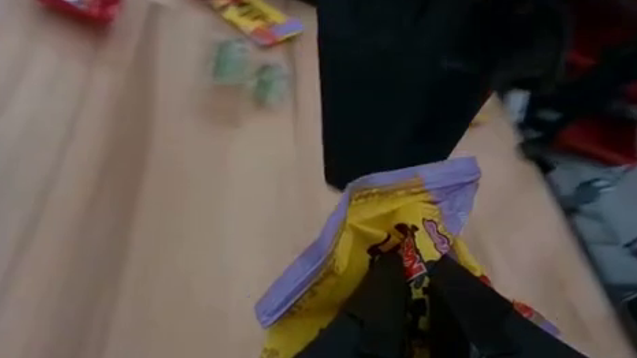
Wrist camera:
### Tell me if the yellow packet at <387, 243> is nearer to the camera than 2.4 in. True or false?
false

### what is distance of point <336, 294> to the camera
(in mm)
Its depth is about 104 mm.

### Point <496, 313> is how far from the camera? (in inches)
2.7 in from the camera.

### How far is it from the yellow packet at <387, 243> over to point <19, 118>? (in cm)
About 29.0 cm apart.

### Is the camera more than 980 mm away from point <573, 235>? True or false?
false

